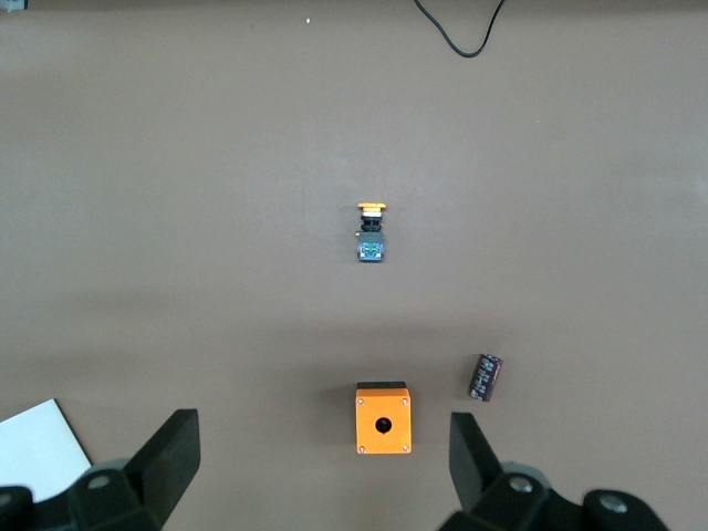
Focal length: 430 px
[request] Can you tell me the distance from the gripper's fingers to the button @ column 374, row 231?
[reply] 439 mm
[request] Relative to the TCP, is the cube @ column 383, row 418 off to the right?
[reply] yes
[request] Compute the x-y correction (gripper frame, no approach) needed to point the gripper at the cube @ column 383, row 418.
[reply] 50 mm right / 187 mm down
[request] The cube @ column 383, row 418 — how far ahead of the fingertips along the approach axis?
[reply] 384 mm
